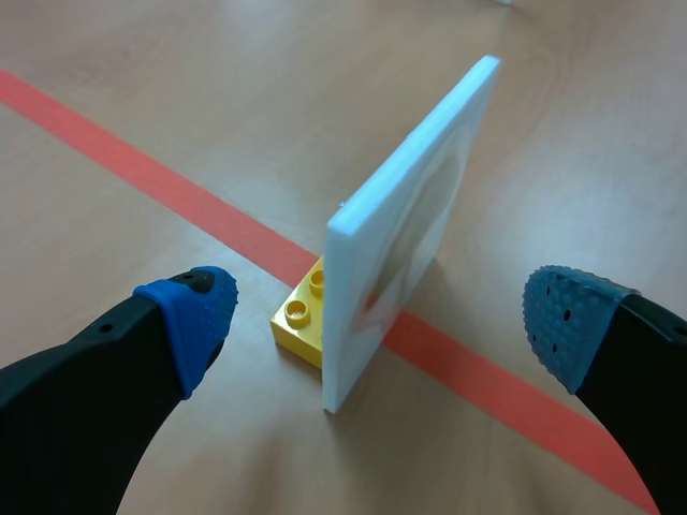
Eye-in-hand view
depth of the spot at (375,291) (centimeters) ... 11.8
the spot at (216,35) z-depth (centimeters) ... 28.1
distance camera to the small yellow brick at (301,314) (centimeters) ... 15.7
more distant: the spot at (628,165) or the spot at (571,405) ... spot at (628,165)
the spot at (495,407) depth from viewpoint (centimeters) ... 16.0
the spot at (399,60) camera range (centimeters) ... 27.9
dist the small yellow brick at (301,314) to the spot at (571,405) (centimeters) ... 11.0
